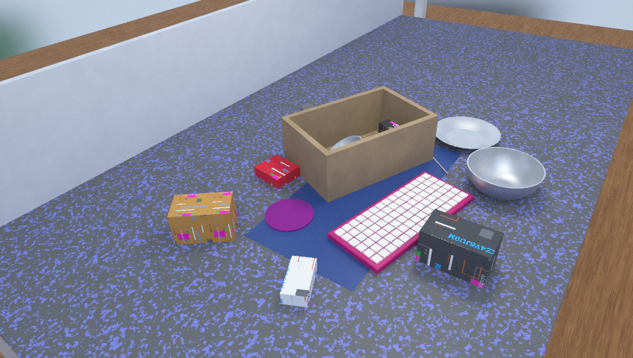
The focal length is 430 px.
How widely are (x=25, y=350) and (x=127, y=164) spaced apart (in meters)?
0.52

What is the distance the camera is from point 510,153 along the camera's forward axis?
972 mm

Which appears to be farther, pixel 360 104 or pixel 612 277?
pixel 612 277

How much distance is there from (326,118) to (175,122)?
43.2cm

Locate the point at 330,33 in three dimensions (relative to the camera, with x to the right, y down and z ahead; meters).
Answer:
(0.052, -0.551, 1.645)

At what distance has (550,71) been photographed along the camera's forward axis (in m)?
1.45

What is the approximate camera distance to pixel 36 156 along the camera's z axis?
0.92 m

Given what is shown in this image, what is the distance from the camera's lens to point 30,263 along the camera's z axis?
82.0cm

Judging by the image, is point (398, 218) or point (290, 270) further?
point (398, 218)

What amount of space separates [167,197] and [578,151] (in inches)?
38.72

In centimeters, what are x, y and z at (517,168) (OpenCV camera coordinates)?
(44.9, -2.4, 96.6)

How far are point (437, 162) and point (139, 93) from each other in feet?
2.46

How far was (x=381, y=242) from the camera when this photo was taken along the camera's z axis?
80.7 centimetres

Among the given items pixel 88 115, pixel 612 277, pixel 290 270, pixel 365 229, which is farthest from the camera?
pixel 612 277

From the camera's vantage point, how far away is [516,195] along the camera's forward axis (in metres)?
0.87

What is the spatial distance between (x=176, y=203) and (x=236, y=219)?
0.12 metres

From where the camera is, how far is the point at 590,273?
178.8 cm

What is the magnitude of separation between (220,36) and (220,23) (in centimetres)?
3.4

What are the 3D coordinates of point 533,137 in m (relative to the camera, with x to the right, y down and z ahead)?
(0.559, -0.107, 1.117)

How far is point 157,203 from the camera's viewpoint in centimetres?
95.6

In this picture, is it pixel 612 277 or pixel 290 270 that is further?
pixel 612 277

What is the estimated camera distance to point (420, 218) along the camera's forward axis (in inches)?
33.81

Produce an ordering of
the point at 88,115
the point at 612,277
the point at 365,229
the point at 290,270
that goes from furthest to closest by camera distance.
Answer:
the point at 612,277 > the point at 88,115 > the point at 365,229 > the point at 290,270
